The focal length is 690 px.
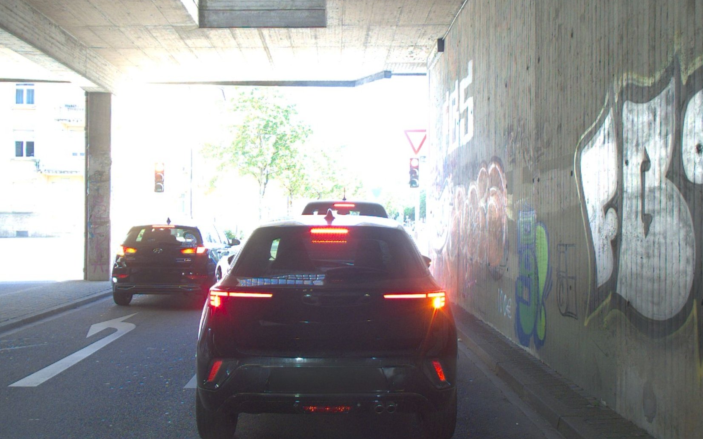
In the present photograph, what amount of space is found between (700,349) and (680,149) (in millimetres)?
1221

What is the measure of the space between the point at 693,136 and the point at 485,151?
581 centimetres

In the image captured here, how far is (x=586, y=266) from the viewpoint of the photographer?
603 centimetres

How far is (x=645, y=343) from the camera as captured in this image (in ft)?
16.1

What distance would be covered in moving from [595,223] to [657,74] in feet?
4.94

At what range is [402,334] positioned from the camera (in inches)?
168

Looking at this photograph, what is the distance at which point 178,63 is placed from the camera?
15299 millimetres

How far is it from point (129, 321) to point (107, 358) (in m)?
2.67

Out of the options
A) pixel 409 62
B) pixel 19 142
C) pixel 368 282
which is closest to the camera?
pixel 368 282

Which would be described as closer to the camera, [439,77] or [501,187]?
[501,187]

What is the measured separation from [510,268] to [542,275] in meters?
1.38

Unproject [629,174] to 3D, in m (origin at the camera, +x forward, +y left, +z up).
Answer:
(5.14, -2.08, 0.32)

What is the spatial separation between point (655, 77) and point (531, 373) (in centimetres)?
306

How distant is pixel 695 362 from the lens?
13.8ft

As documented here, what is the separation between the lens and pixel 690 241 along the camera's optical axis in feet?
14.1

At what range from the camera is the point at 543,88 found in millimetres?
7258

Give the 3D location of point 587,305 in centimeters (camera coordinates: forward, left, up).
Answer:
(599, -206, -72)

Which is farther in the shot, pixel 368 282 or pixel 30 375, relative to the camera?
pixel 30 375

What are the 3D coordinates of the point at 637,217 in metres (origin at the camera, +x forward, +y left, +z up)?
(5.02, -2.09, 0.01)

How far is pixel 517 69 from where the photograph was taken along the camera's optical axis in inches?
325

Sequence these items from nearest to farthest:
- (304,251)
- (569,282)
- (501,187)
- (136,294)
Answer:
(304,251)
(569,282)
(501,187)
(136,294)

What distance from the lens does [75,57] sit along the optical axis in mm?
13314

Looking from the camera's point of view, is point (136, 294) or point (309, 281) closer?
point (309, 281)
